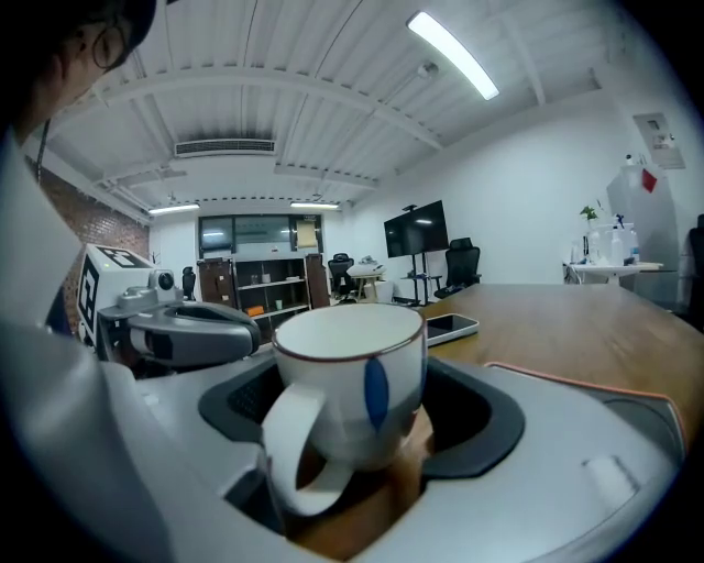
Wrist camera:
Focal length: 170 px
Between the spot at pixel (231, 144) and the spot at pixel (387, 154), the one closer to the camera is the spot at pixel (231, 144).
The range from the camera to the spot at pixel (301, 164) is 279 cm.
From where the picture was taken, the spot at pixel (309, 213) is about 457 cm away.
